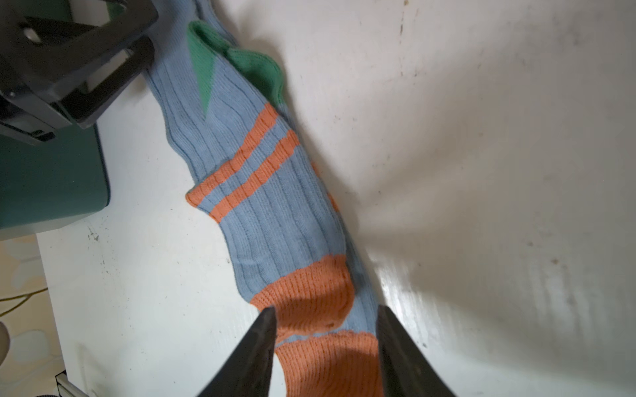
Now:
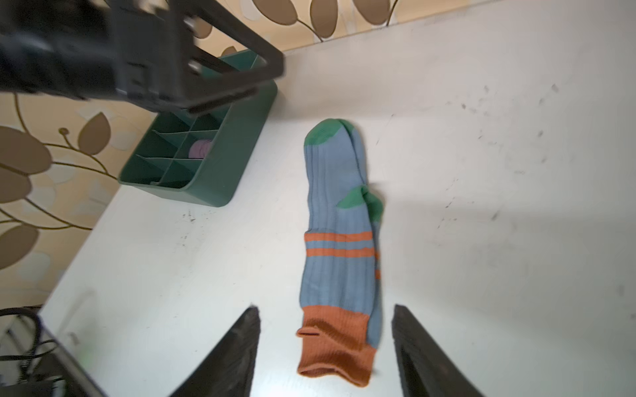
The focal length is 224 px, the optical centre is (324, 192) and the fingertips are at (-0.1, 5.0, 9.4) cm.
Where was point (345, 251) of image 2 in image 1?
[256, 176]
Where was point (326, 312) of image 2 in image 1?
[283, 288]
